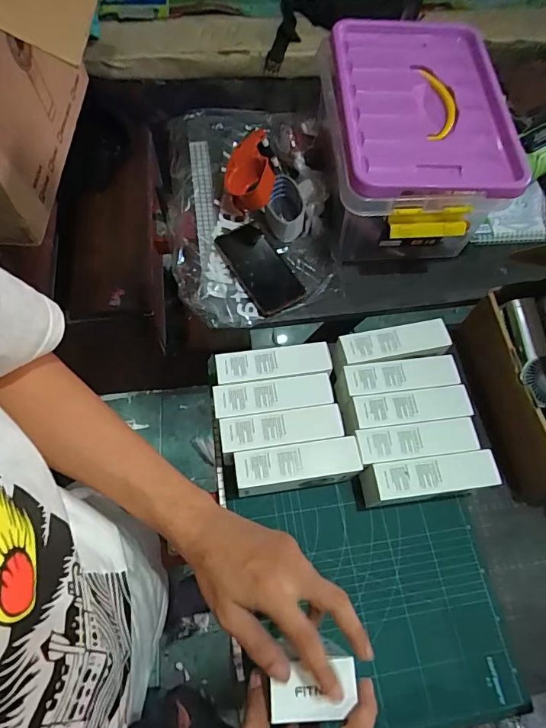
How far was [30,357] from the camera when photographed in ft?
1.107

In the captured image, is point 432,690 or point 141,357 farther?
point 141,357

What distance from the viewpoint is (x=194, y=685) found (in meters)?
1.196

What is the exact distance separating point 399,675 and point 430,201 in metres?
0.567

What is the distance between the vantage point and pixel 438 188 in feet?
1.868

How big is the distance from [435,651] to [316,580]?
9.37 inches

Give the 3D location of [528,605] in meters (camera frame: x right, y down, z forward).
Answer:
(0.302, 0.285, 0.518)

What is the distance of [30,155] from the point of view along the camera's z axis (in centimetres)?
81.6

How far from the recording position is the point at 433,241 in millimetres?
682

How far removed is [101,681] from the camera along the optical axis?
274 mm

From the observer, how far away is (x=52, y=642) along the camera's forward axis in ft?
0.771

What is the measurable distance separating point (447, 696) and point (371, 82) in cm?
80.2

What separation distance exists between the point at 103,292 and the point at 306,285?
2.173 ft

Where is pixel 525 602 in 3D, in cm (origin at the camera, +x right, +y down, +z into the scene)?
(29.8, 28.2, 51.9)

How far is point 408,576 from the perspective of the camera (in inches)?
20.57

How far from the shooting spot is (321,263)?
70.1 centimetres

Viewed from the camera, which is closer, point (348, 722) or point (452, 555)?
point (348, 722)

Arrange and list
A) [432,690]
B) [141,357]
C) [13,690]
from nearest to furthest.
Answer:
1. [13,690]
2. [432,690]
3. [141,357]

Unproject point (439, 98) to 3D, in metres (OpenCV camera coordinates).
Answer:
(0.243, -0.388, 0.641)

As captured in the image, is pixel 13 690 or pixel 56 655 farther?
pixel 56 655

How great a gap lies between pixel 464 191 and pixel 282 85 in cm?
91.6

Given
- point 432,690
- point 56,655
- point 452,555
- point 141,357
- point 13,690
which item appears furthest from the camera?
point 141,357

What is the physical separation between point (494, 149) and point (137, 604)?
0.699m
